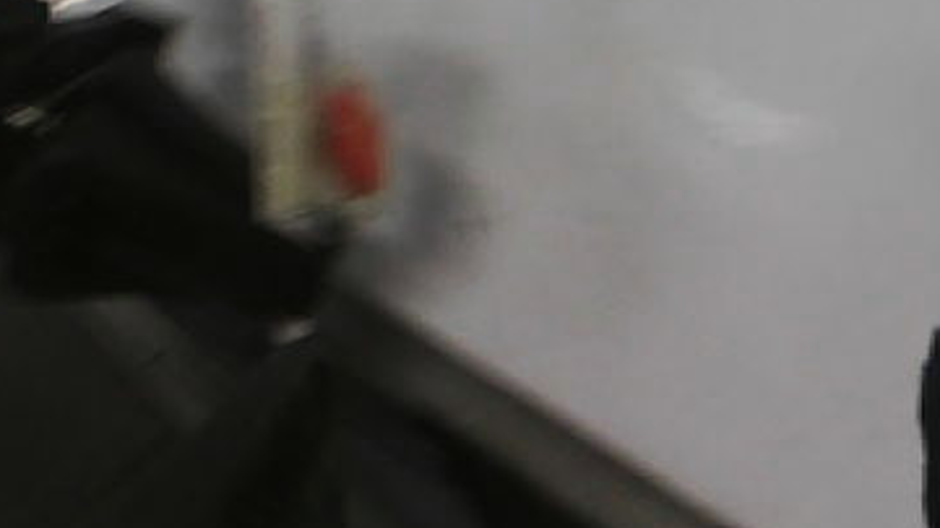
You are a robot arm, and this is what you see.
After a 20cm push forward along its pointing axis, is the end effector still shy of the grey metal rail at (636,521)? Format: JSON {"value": false}
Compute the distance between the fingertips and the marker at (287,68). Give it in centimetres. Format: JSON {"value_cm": 19}
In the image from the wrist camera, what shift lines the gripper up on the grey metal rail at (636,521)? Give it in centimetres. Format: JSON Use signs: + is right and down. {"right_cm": 1, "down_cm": 14}
